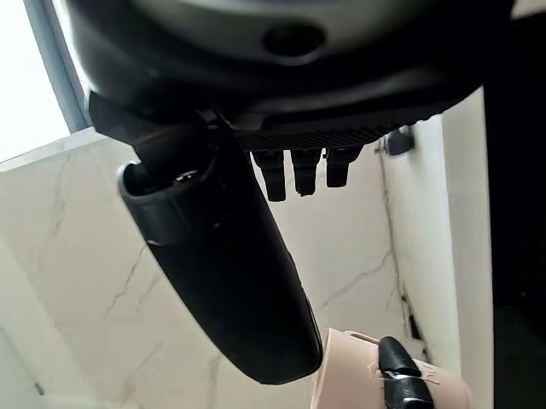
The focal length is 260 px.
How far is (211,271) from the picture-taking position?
0.075 meters

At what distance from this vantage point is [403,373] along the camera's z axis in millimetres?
166

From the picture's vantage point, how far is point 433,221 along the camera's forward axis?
0.363m

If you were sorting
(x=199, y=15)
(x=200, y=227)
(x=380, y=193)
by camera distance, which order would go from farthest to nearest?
1. (x=380, y=193)
2. (x=200, y=227)
3. (x=199, y=15)

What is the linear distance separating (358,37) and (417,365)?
0.206 m

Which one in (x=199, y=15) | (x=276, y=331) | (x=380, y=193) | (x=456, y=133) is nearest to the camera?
(x=199, y=15)

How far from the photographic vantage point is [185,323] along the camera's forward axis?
98.7 centimetres

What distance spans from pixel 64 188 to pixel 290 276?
3.733ft

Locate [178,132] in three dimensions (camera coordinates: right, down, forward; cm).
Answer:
(-2.2, -1.9, 6.2)

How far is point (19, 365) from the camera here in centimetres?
120.0

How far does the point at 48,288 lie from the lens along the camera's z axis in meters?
1.086

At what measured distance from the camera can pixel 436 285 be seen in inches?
16.17

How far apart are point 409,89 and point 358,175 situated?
767mm

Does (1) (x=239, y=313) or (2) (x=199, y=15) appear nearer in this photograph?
(2) (x=199, y=15)

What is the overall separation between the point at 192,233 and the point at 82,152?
104.7cm

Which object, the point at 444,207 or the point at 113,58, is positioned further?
the point at 444,207

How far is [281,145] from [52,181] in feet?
3.887

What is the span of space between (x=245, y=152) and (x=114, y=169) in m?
0.962

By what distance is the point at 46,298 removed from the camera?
110.7 centimetres

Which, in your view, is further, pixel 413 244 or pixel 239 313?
pixel 413 244

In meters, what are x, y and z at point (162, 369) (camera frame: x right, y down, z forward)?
(-0.461, 0.661, 1.086)

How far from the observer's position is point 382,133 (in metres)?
0.072

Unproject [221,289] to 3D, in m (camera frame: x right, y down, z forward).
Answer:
(-0.015, 0.023, 0.079)
